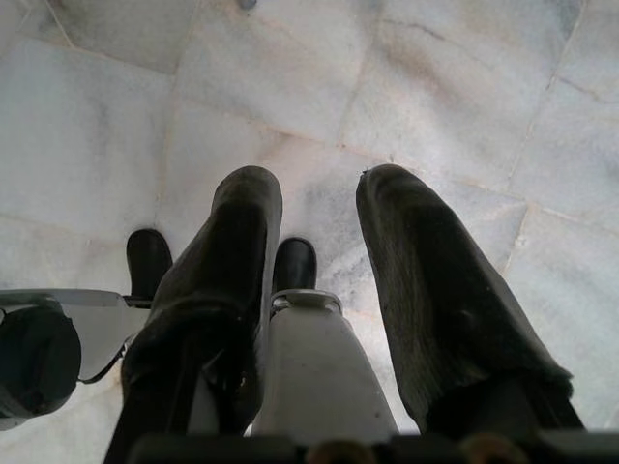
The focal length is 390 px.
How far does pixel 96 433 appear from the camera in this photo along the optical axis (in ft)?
2.240

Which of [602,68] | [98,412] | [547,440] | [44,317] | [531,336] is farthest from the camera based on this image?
[98,412]

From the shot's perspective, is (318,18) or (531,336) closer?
(531,336)

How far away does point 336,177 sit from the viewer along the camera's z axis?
636 millimetres

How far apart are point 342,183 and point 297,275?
0.548 ft

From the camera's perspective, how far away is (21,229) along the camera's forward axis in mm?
654

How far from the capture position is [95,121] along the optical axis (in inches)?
24.91

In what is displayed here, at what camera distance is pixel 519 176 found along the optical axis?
0.633 meters

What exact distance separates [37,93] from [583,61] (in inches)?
34.41

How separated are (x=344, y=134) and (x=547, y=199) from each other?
350mm

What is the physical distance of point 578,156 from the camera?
628mm

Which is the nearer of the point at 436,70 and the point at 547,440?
the point at 547,440

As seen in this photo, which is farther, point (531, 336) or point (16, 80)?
point (16, 80)

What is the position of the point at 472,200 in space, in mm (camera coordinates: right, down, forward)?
(268, -43, 639)

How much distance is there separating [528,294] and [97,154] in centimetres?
75.4

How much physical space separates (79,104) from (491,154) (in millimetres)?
673

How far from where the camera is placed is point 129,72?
2.049ft

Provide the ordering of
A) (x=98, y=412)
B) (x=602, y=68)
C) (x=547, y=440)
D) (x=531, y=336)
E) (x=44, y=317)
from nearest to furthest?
1. (x=547, y=440)
2. (x=531, y=336)
3. (x=44, y=317)
4. (x=602, y=68)
5. (x=98, y=412)

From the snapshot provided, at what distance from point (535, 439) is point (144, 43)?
0.712m

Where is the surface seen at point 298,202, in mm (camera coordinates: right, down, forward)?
(-17, -40, 641)

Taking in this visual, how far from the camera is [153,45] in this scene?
24.39 inches

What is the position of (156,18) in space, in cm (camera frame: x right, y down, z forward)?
(-24.1, -32.9, 61.6)

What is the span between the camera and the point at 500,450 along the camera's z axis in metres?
0.058
